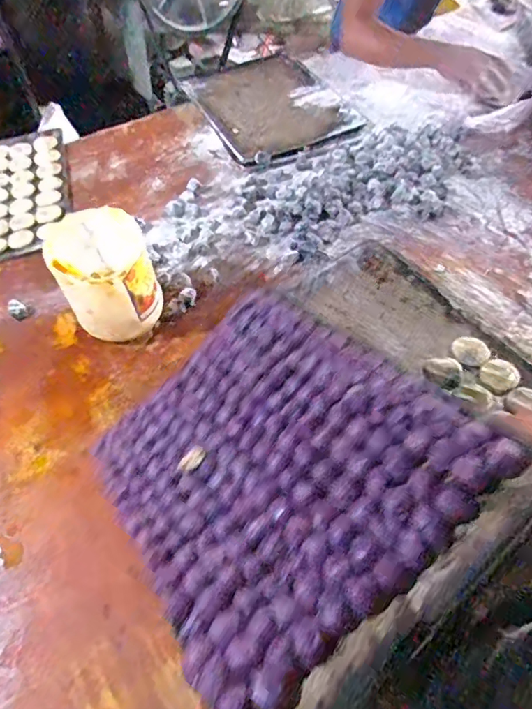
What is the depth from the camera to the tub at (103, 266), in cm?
78.6
